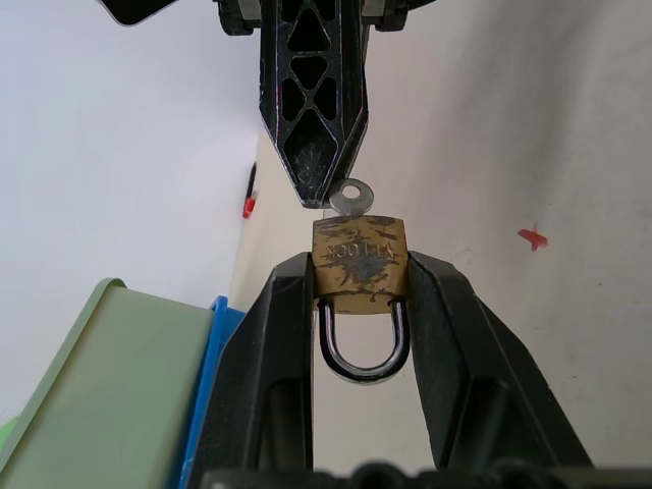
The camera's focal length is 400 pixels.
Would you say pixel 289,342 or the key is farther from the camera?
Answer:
the key
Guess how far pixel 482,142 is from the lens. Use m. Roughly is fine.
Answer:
approximately 0.21 m
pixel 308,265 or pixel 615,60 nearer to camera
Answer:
pixel 308,265
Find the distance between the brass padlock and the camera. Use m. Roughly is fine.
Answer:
approximately 0.09 m
